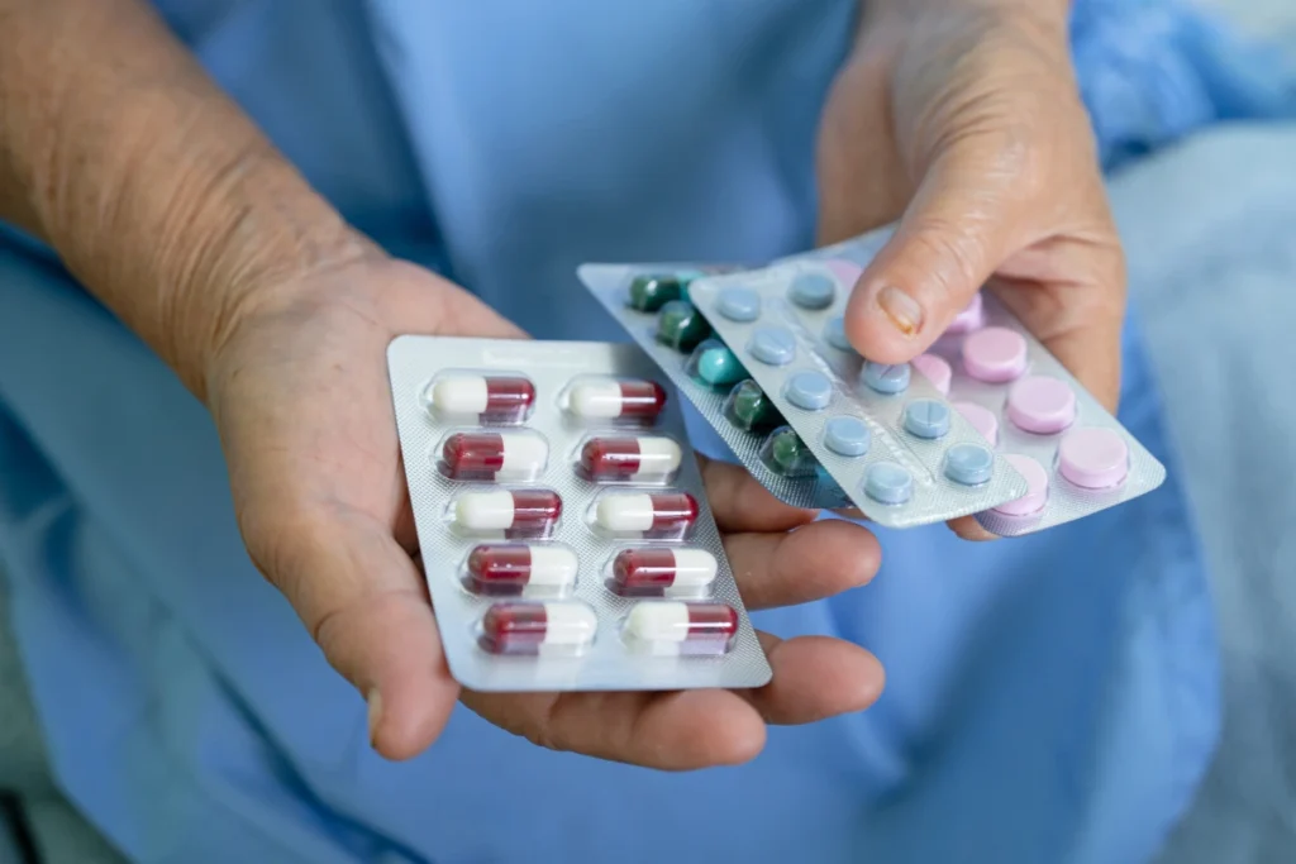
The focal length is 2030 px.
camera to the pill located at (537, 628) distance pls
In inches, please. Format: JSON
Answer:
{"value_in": 12.5}
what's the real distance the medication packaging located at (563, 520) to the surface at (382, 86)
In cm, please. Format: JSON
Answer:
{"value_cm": 10.6}
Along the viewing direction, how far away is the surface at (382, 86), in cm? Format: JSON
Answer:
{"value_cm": 40.2}
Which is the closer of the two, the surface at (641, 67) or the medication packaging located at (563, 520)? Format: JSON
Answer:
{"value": "medication packaging located at (563, 520)"}
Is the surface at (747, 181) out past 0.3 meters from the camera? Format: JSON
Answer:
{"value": true}
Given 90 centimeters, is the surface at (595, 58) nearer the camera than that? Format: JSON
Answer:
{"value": true}
